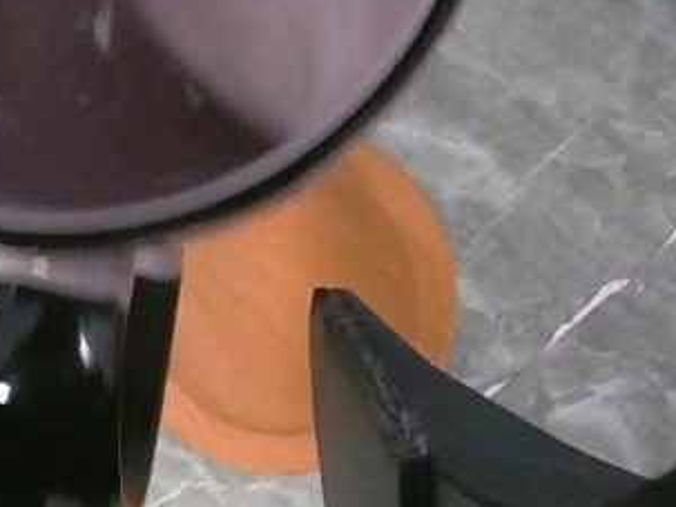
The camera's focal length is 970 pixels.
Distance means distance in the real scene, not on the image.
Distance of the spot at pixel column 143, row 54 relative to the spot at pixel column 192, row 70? Roughly 0.8 centimeters.
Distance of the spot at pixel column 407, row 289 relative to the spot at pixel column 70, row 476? Roughly 15.9 centimeters.
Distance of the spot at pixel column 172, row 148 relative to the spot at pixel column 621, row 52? Roughly 15.8 centimeters.
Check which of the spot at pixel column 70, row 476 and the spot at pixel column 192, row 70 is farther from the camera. The spot at pixel column 192, row 70.
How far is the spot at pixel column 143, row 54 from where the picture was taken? Roughly 14.4 centimeters.
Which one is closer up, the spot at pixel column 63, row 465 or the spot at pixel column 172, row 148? The spot at pixel column 63, row 465.
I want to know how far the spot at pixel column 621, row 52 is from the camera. Roughly 26.1 centimeters.
